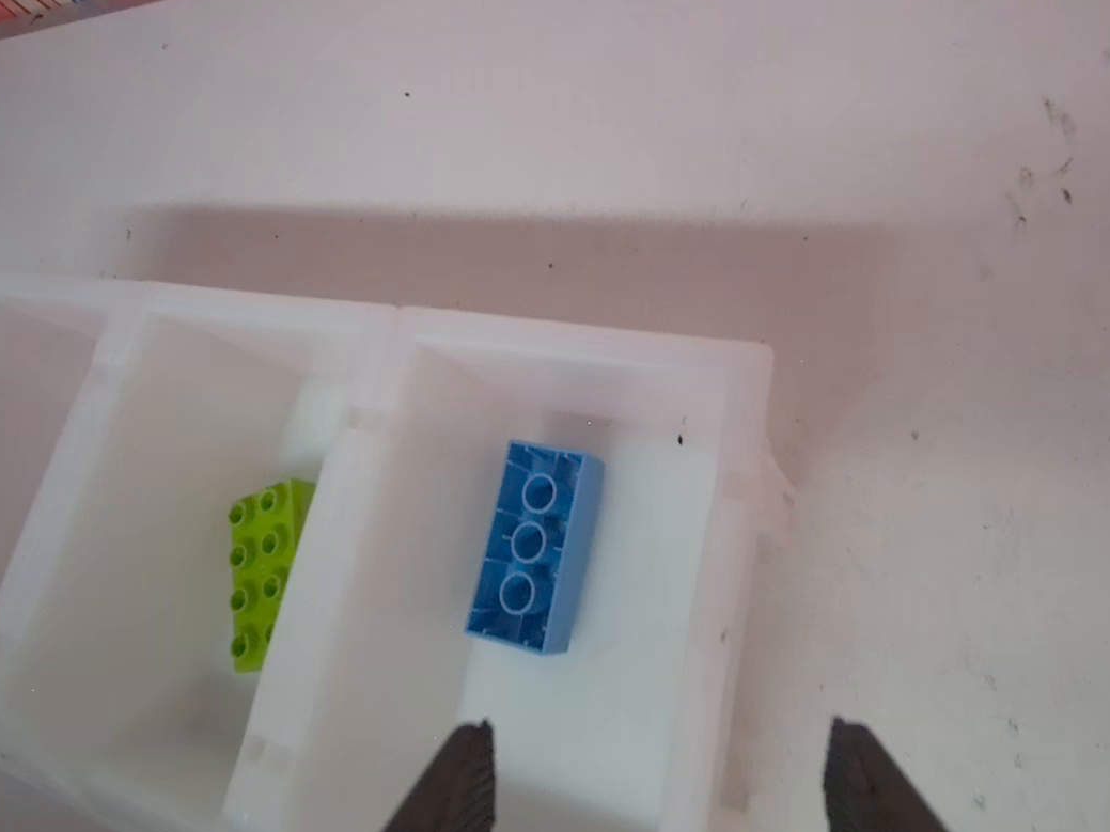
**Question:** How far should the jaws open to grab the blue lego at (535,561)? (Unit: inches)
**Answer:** I'd put it at 1.4 in.

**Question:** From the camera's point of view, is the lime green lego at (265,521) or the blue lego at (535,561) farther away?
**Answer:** The farther one is the lime green lego.

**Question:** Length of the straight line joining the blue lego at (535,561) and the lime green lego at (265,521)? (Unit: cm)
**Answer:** That's roughly 12.2 cm.

